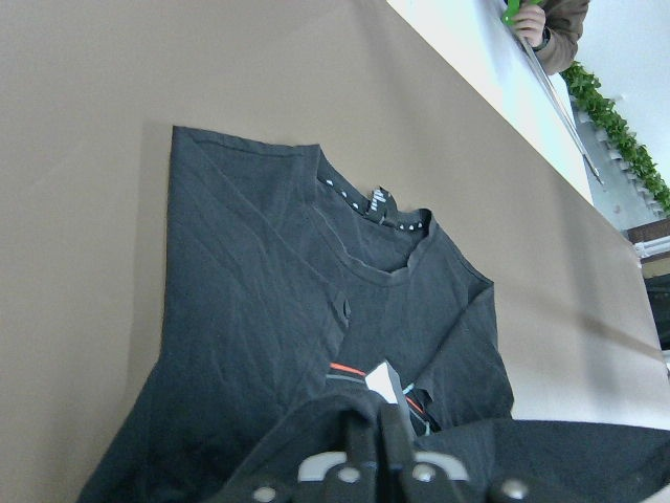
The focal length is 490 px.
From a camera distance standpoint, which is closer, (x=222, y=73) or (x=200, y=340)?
(x=200, y=340)

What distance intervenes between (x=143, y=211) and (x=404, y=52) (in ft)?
1.65

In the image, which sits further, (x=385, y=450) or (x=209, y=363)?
(x=209, y=363)

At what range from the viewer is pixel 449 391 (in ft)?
1.67

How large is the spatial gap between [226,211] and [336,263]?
117 mm

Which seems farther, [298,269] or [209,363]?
[298,269]

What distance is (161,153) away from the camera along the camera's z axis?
1.234 ft

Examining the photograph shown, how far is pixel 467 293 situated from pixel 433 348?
0.11 meters

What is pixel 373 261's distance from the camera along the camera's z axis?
49.7 centimetres

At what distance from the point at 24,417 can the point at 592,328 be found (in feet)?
3.11

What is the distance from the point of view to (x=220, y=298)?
1.175 ft

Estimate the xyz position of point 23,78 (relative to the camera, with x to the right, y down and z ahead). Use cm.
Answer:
(-21.0, -11.9, 32.7)

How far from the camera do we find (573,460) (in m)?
0.32

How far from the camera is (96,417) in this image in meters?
0.29

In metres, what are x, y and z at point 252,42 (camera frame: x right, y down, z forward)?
(-0.083, -0.213, 0.490)

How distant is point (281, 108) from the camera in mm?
492

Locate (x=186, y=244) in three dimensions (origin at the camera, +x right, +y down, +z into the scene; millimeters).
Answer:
(-109, -7, 358)

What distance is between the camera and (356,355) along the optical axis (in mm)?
436

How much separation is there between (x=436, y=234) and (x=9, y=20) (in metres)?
0.45

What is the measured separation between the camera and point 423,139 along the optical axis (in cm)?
68.5

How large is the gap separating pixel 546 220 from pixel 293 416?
885 millimetres

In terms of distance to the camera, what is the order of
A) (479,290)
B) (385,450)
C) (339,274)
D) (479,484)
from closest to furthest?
(479,484) < (385,450) < (339,274) < (479,290)

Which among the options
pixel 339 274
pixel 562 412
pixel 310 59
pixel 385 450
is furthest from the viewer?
pixel 562 412
